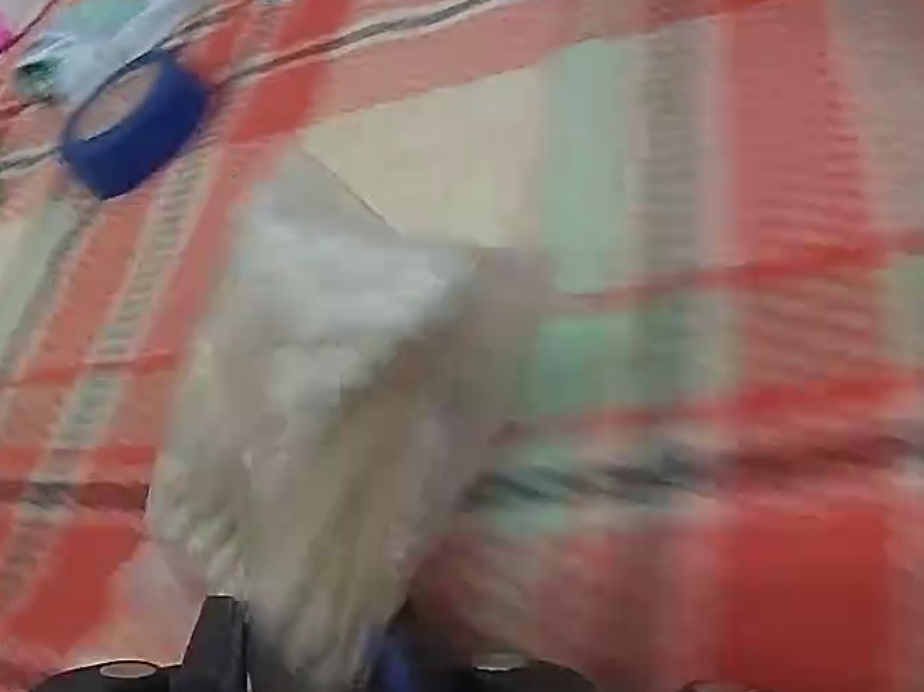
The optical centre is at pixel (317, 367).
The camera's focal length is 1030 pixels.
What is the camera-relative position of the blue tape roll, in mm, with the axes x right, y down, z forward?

(-60, -81, 320)

